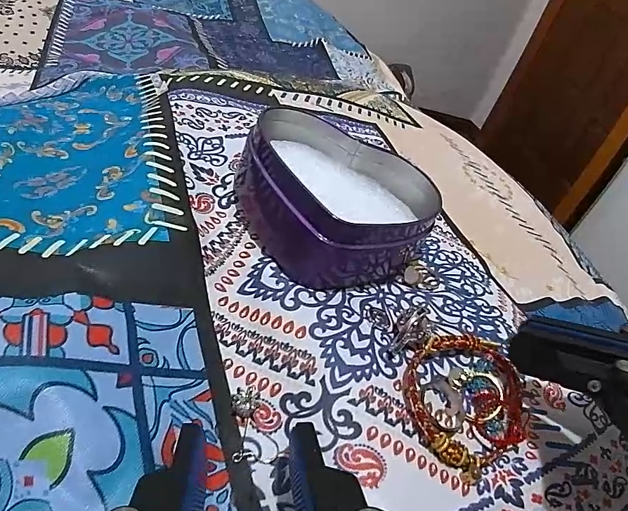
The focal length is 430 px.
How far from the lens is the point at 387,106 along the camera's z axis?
411 mm

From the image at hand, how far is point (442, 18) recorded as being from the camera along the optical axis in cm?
168.1

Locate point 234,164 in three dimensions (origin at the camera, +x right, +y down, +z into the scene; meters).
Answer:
(-0.042, -0.050, 0.228)

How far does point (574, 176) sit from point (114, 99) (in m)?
1.814

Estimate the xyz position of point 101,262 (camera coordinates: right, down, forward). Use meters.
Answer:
(-0.082, 0.001, 0.155)

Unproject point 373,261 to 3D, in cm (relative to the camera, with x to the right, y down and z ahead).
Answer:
(2.5, 0.2, 18.0)

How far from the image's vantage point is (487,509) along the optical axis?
122 millimetres

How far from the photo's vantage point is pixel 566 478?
13.4 centimetres

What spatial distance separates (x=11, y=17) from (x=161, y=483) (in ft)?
1.929

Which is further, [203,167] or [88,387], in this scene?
[203,167]

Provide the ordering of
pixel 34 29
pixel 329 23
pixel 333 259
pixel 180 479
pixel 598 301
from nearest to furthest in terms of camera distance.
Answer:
pixel 180 479
pixel 333 259
pixel 598 301
pixel 34 29
pixel 329 23

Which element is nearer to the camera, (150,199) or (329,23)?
(150,199)

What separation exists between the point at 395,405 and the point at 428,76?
2.080 metres

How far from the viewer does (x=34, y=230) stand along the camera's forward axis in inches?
6.08

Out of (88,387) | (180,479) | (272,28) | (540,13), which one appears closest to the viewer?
(180,479)

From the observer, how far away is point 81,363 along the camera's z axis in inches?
4.57

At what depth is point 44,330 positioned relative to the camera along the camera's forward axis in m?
0.116

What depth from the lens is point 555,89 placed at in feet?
5.495

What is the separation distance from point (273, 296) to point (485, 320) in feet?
0.342

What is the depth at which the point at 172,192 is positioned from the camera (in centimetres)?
19.4

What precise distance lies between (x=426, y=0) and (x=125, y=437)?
1.956 metres

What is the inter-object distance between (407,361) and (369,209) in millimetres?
75

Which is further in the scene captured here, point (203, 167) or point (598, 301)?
point (598, 301)
